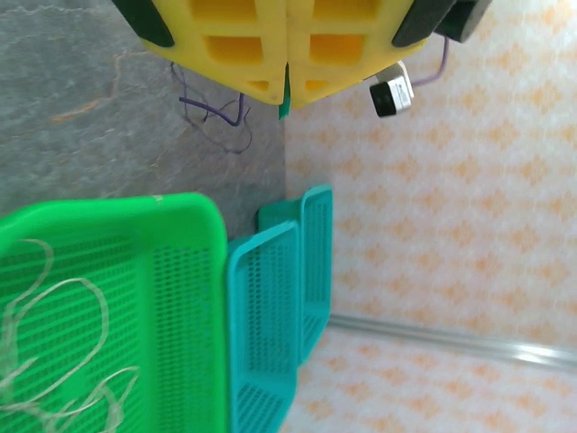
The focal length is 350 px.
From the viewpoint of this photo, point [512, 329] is 785 mm away.
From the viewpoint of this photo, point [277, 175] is 799 mm away.
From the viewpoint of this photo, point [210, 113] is 539 mm away.
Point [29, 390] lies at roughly 296 mm from the camera.
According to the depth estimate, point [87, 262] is 342 mm from the camera.
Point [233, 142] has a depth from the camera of 609 mm.
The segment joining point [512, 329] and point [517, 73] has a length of 546 mm.
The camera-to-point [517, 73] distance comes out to 679 mm.
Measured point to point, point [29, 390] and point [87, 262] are 114 mm apart.
